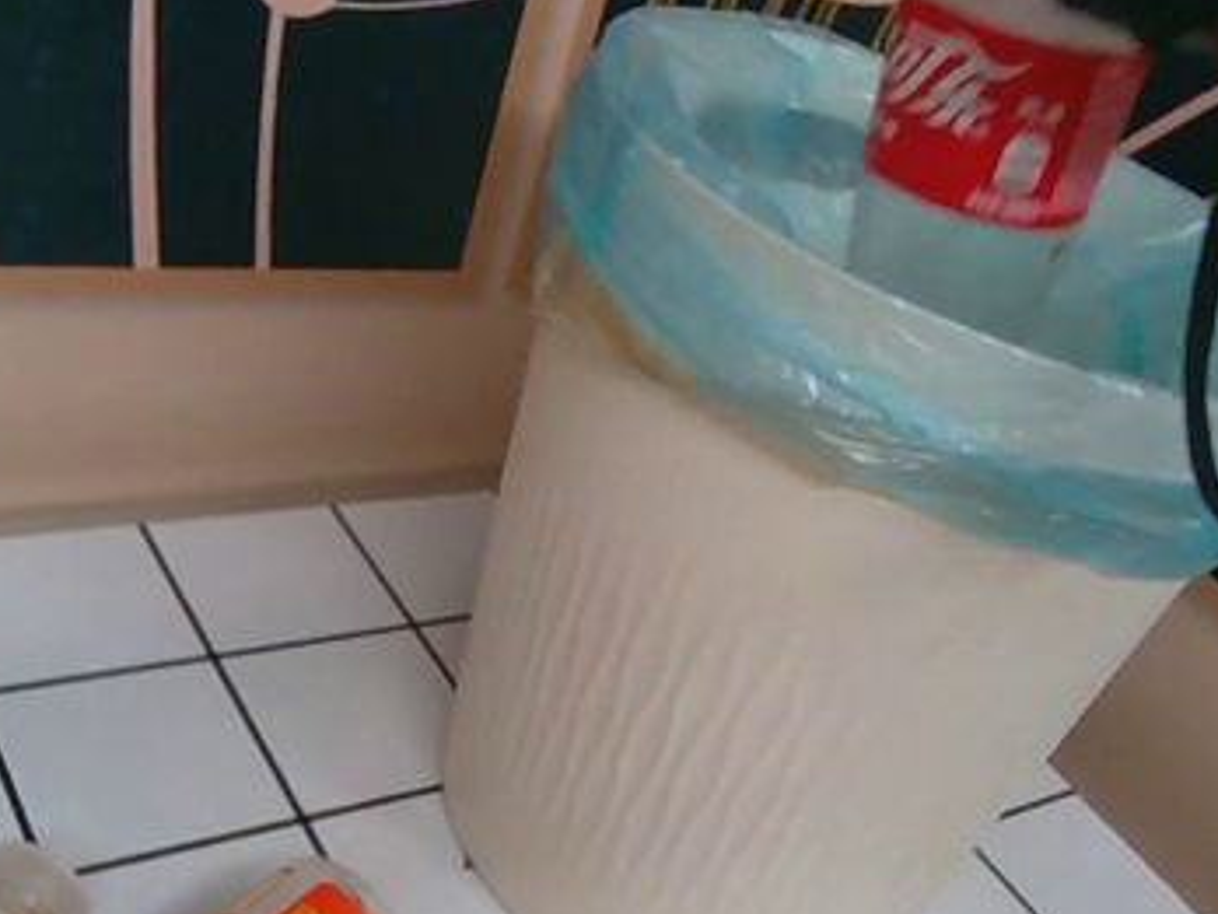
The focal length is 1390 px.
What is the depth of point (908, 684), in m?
0.42
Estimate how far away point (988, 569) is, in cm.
38.7
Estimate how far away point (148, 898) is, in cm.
50.4
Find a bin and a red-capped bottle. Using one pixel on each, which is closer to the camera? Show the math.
Bin: at (747, 691), depth ≈ 43.0 cm
Red-capped bottle: at (995, 103), depth ≈ 31.3 cm
Depths: 31.3 < 43.0
Closer to the camera: red-capped bottle
